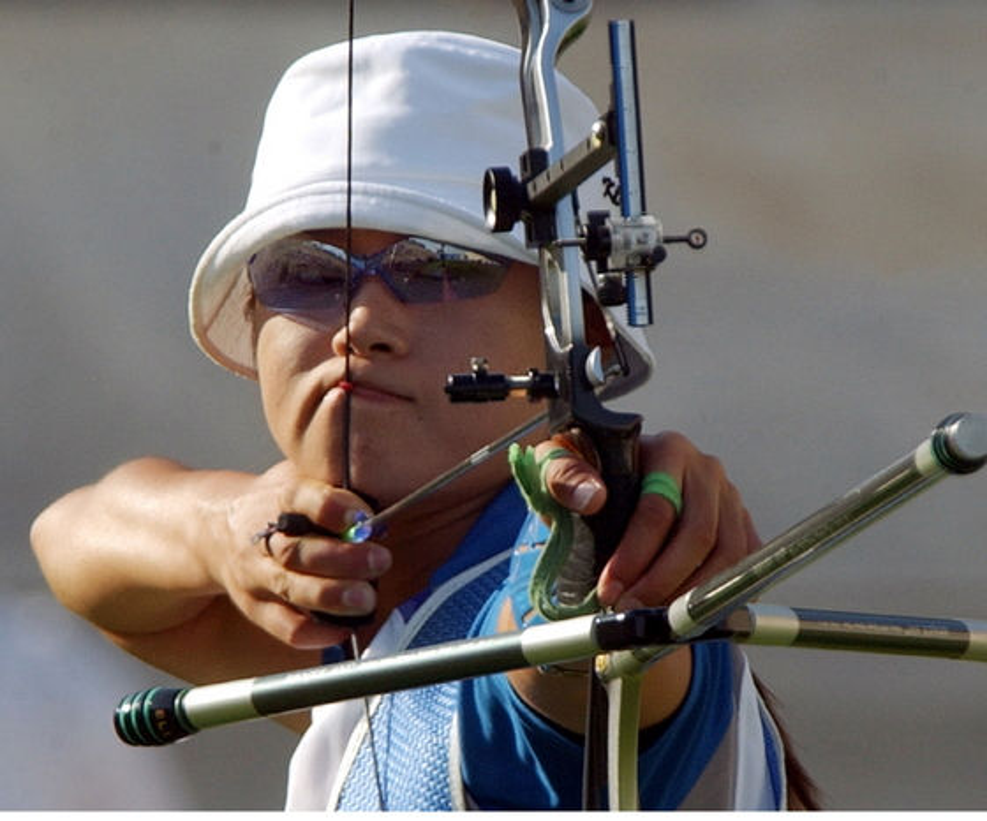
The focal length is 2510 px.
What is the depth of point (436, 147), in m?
1.447
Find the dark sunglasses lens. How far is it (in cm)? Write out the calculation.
Pixel: (441, 272)
Endpoints: (381, 266), (506, 275)
Apparent size = sqrt((506 - 381)^2 + (275 - 266)^2) = 125 px
True size: about 7.1 cm
Distance = focal length * true size / apparent size = 2510 * 7.1 / 125 = 142.6 cm
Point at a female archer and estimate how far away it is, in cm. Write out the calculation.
Pixel: (381, 428)
Endpoints: (286, 74), (519, 804)
Apparent size = sqrt((519 - 286)^2 + (804 - 74)^2) = 766 px
True size: about 43.7 cm
Distance = focal length * true size / apparent size = 2510 * 43.7 / 766 = 143.2 cm
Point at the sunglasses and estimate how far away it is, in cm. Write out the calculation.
Pixel: (395, 268)
Endpoints: (251, 275), (508, 268)
Apparent size = sqrt((508 - 251)^2 + (275 - 268)^2) = 257 px
True size: about 14.7 cm
Distance = focal length * true size / apparent size = 2510 * 14.7 / 257 = 143.6 cm
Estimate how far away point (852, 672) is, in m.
1.691
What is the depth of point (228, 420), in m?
1.750
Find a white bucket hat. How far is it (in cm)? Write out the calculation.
Pixel: (390, 166)
Endpoints: (200, 261), (577, 88)
Apparent size = sqrt((577 - 200)^2 + (261 - 88)^2) = 415 px
True size: about 24.2 cm
Distance = focal length * true size / apparent size = 2510 * 24.2 / 415 = 146.4 cm
